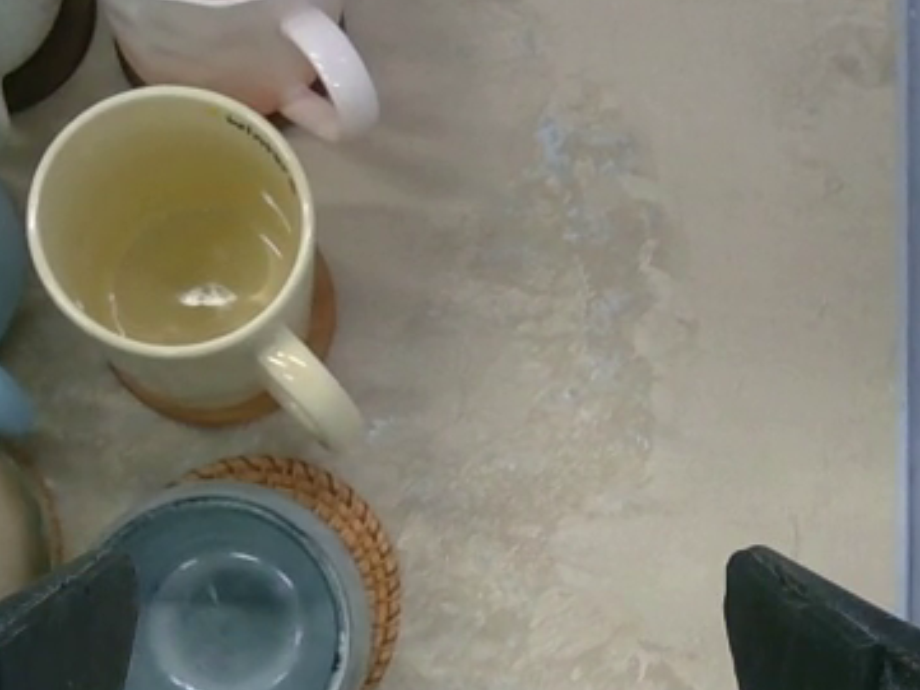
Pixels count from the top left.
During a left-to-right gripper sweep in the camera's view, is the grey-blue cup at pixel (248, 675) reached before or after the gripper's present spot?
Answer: before
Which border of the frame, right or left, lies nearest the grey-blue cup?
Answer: left
